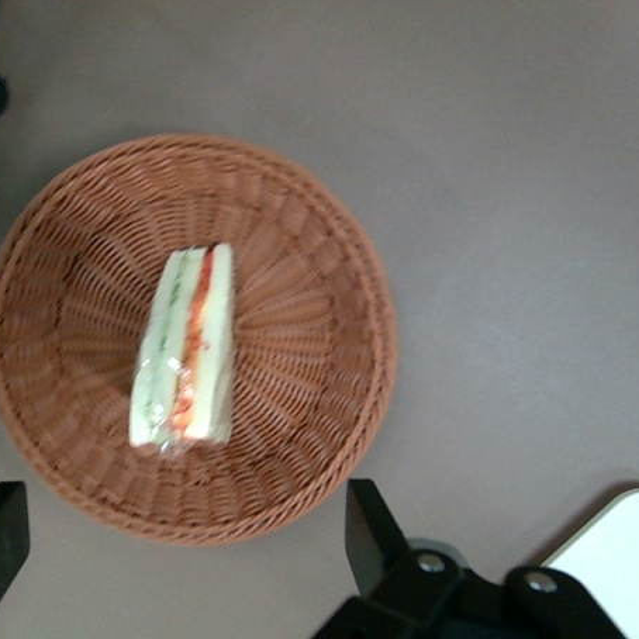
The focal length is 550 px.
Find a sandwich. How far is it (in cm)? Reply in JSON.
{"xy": [183, 349], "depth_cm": 33.9}
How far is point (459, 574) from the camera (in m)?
0.10
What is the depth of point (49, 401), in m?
0.42
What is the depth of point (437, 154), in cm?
40.8
